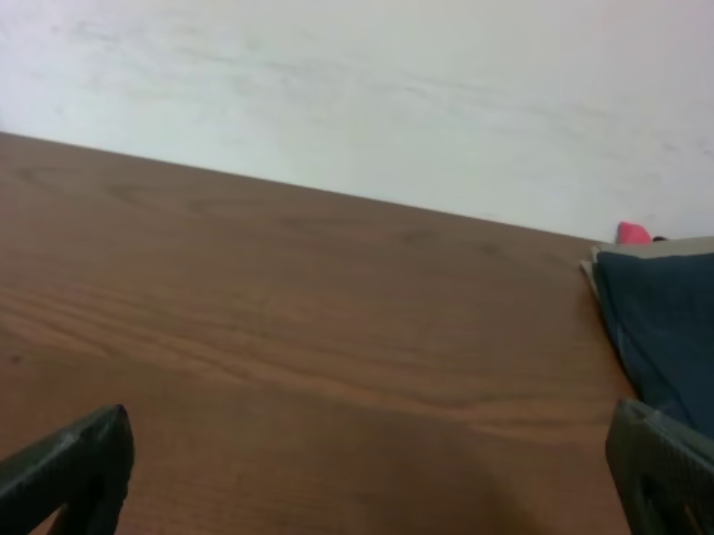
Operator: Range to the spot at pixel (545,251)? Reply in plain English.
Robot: In camera coordinates, the spot at pixel (545,251) has a depth of 54.5 centimetres.
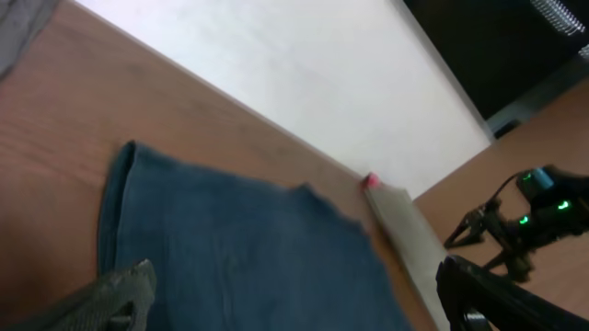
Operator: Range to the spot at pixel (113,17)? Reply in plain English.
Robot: In camera coordinates, the spot at pixel (113,17) has a depth of 46.9 centimetres.
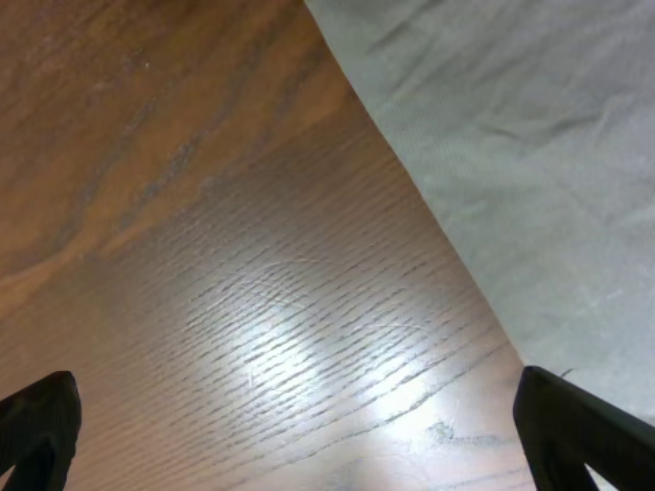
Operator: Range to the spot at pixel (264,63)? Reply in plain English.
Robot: In camera coordinates, the spot at pixel (264,63) has a depth of 19.0 centimetres.
